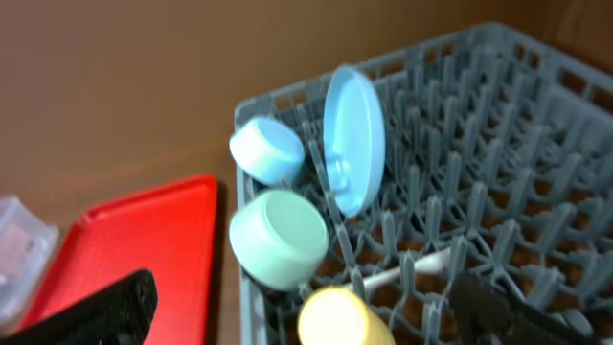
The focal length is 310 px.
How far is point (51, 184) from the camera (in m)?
0.722
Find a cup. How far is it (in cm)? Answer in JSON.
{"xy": [278, 226], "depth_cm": 33.0}
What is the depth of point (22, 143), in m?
0.642
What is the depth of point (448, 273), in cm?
34.7
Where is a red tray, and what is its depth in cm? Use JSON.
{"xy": [147, 230], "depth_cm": 54.4}
